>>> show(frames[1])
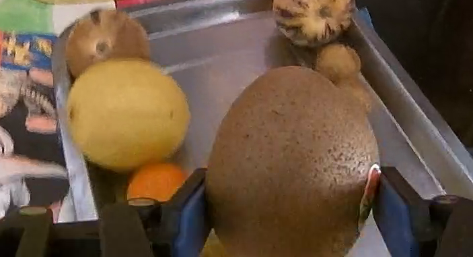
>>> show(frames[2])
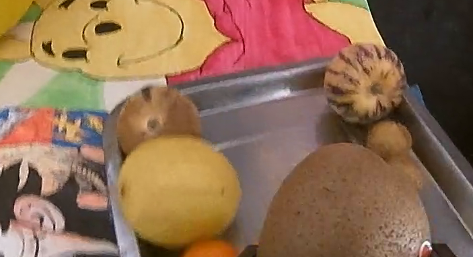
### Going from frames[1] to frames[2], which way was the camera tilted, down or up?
Up

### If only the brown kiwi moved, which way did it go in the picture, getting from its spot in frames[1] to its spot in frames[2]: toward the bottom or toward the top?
Toward the bottom

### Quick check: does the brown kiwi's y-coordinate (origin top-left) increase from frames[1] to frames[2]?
Yes

